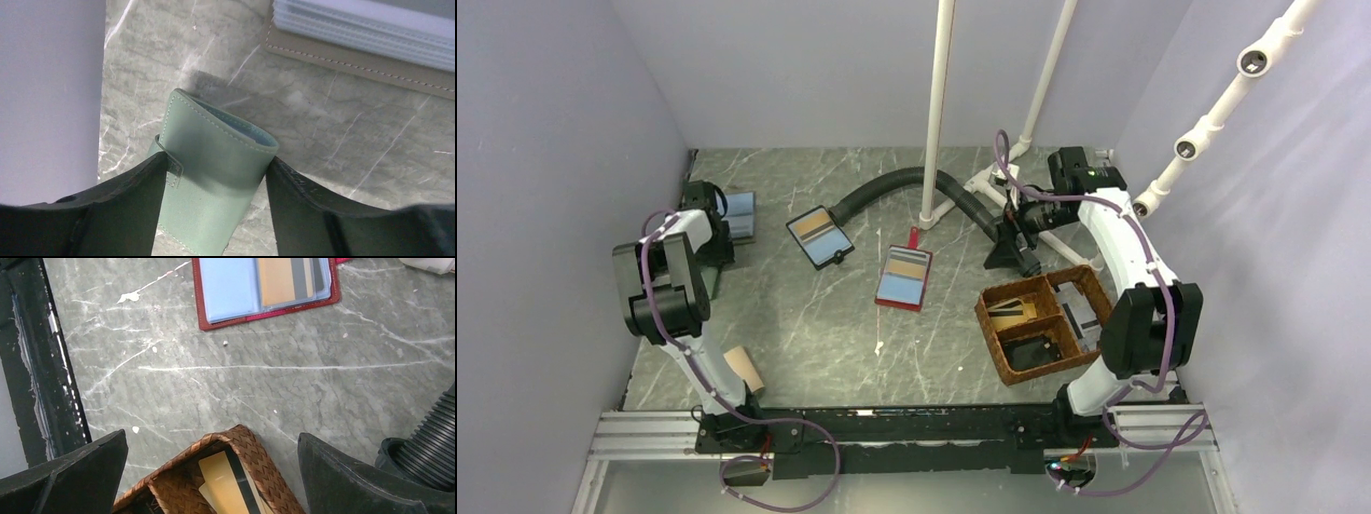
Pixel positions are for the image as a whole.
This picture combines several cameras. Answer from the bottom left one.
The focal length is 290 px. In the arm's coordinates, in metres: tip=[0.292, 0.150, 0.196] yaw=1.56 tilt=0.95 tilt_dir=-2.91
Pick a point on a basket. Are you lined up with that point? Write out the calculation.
Basket: pixel (281, 513)
Going straight down, the gripper lands at: (270, 426)
Gap right in the picture: about 0.021 m
Gap up in the picture: about -0.071 m
Picture right, in the arm's axes = (cos(yaw), sin(yaw)) = (cos(1.56), sin(1.56)) = (0.011, 1.000)
Picture up, in the arm's axes = (-sin(yaw), cos(yaw)) = (-1.000, 0.011)
Move = gap right * picture right + gap up * picture up = 0.021 * (0.011, 1.000) + (-0.071) * (-1.000, 0.011) = (0.071, 0.020) m
New position = tip + move = (0.292, 0.150) + (0.071, 0.020) = (0.363, 0.170) m
Distance to move = sqrt(0.071^2 + 0.020^2) = 0.074 m
Lined up (within 0.02 m)? 0.074 >= 0.02, so no
